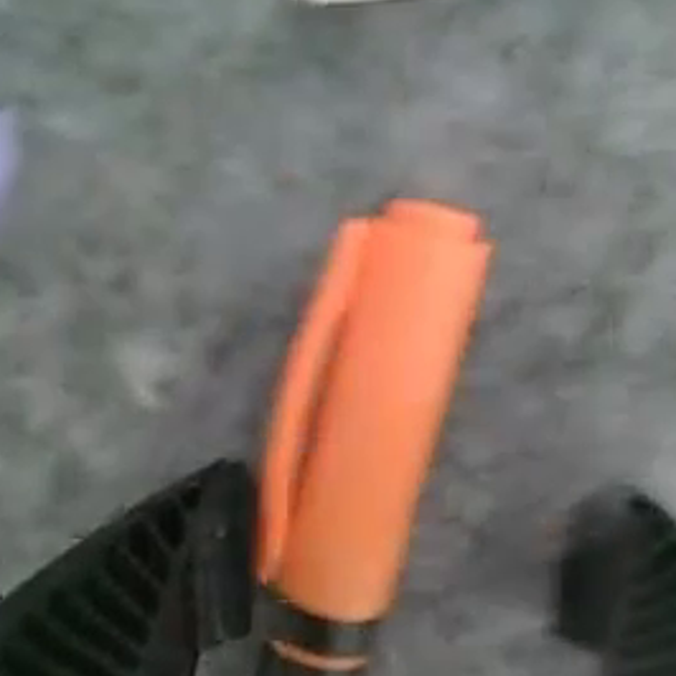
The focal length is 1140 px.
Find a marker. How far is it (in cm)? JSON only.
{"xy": [374, 351], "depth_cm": 10.9}
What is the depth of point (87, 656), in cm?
9.6
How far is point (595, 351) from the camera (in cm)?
11.2
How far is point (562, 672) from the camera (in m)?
0.12
